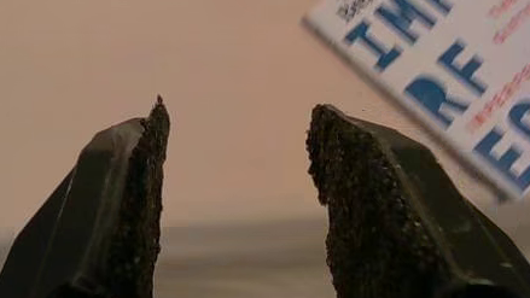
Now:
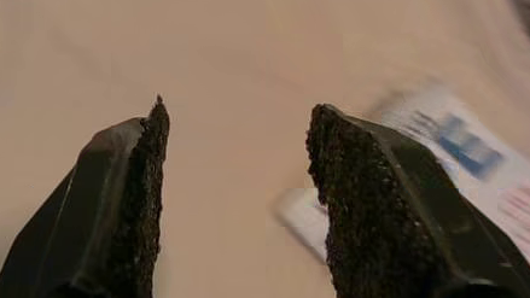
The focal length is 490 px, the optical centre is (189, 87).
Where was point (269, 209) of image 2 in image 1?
[299, 22]
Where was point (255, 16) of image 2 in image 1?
out of view
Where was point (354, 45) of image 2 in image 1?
out of view
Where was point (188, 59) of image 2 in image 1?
out of view
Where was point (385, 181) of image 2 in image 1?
on the gripper
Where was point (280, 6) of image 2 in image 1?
out of view
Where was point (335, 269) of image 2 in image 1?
on the gripper
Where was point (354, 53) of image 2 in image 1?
out of view
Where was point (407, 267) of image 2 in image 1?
on the gripper
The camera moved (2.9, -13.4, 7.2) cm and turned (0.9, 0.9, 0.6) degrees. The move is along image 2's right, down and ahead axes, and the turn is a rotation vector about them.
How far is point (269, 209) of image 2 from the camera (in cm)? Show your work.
In image 1: (299, 22)
Lens distortion: small
With the camera's turn undone = (299, 22) rotated by (-0.9, -0.9, -0.6) degrees = (290, 29)
Parallax in y = 29 - 209 = -180 px
Pixels from centre = 29 - 87 = -58 px
Depth = (focal length * move down - pixels from centre * move ahead) / parallax = (490 * (-13.4) - (-58) * 7.2) / (-180) = (-6566 - (-417.6)) / (-180) = -6148.4 / (-180) = 34.2 cm
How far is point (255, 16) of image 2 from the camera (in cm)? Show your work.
In image 1: out of view, so can't triangulate
Estimated depth ~ 42.0 cm
